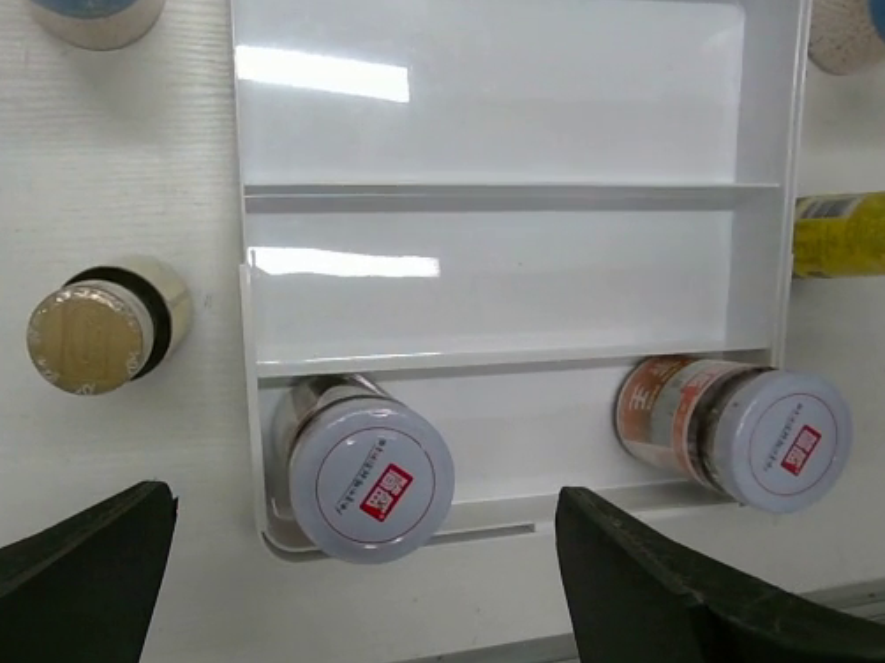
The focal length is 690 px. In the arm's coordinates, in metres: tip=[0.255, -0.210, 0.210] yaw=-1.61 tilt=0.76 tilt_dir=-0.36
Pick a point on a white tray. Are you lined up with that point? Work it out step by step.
White tray: pixel (520, 196)
Spot straight below the gripper: (262, 389)
Error right in the image ≈ 0.128 m
Error up in the image ≈ 0.093 m
Image right, in the arm's axes = (cos(yaw), sin(yaw)) = (cos(-1.61), sin(-1.61)) = (-0.039, -0.999)
Image up, in the arm's axes = (-sin(yaw), cos(yaw)) = (0.999, -0.039)
Move = error right × image right + error up × image up = 0.128 × (-0.039, -0.999) + 0.093 × (0.999, -0.039) = (0.088, -0.131) m
Goal = tip + move = (0.255, -0.210) + (0.088, -0.131) = (0.343, -0.341) m
Length of the move = √(0.088² + (-0.131)²) = 0.158 m
Lined up (within 0.02 m)? 0.158 ≥ 0.02, so no
